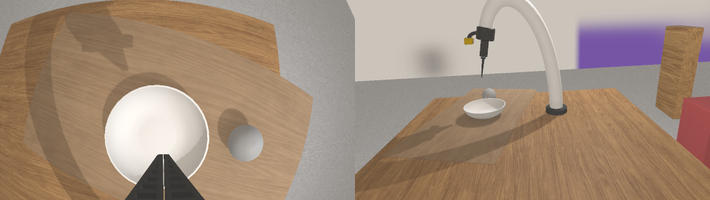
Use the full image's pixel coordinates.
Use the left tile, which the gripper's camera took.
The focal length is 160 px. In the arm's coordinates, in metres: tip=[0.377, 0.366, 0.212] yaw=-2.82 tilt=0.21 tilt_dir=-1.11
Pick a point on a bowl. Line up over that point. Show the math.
Bowl: pixel (156, 131)
Going straight down, the gripper lands at: (165, 137)
Gap right in the image ≈ -0.016 m
Gap up in the image ≈ 0.011 m
Image right, in the arm's axes = (cos(yaw), sin(yaw)) = (cos(-2.82), sin(-2.82)) = (-0.949, -0.316)
Image up, in the arm's axes = (-sin(yaw), cos(yaw)) = (0.316, -0.949)
Move = gap right × image right + gap up × image up = -0.016 × (-0.949, -0.316) + 0.011 × (0.316, -0.949) = (0.019, -0.005) m
Goal = tip + move = (0.377, 0.366) + (0.019, -0.005) = (0.396, 0.361) m
Distance to move = √(0.019² + (-0.005)²) = 0.01965 m
Lined up before moving (within 0.02 m)? 0.01965 < 0.02, so yes
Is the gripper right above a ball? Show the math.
Ball: pixel (245, 142)
Going straight down, the gripper lands at: (165, 137)
Gap right in the image ≈ 0.130 m
Gap up in the image ≈ -0.009 m
Image right, in the arm's axes = (cos(yaw), sin(yaw)) = (cos(-2.82), sin(-2.82)) = (-0.949, -0.316)
Image up, in the arm's axes = (-sin(yaw), cos(yaw)) = (0.316, -0.949)
Move = gap right × image right + gap up × image up = 0.130 × (-0.949, -0.316) + (-0.009) × (0.316, -0.949) = (-0.126, -0.033) m
Goal = tip + move = (0.377, 0.366) + (-0.126, -0.033) = (0.251, 0.333) m
Distance to move = √((-0.126)² + (-0.033)²) = 0.130 m
Lined up (within 0.02 m)? 0.130 ≥ 0.02, so no
